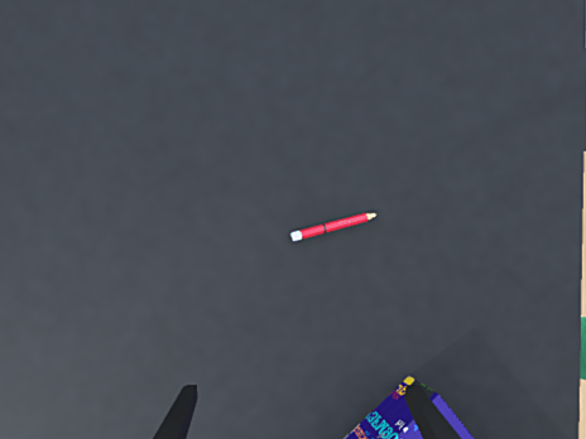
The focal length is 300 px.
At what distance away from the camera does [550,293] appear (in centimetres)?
30.6

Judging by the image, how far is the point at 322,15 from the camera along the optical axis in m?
0.329

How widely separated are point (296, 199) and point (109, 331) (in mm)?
195

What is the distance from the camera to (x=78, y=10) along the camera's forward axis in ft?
0.953

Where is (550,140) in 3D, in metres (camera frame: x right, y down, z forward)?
(0.275, -0.083, 0.341)

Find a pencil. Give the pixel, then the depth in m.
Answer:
[331,226], 0.279 m

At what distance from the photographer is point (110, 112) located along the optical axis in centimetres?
27.6

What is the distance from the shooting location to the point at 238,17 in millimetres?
314

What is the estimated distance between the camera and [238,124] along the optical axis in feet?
0.958

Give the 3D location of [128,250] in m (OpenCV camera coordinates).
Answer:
(-0.143, 0.028, 0.255)

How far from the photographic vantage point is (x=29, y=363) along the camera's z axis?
22.7 centimetres

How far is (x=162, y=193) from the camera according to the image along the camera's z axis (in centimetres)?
26.9
